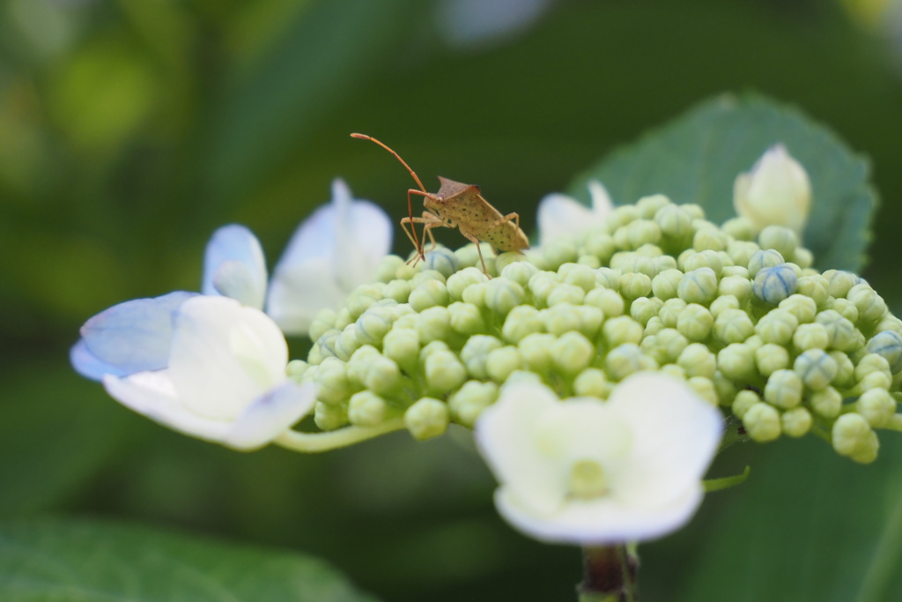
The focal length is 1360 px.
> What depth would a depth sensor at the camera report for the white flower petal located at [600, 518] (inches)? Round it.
4
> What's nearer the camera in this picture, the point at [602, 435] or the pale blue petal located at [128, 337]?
point at [602, 435]
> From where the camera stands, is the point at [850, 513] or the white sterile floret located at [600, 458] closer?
white sterile floret located at [600, 458]
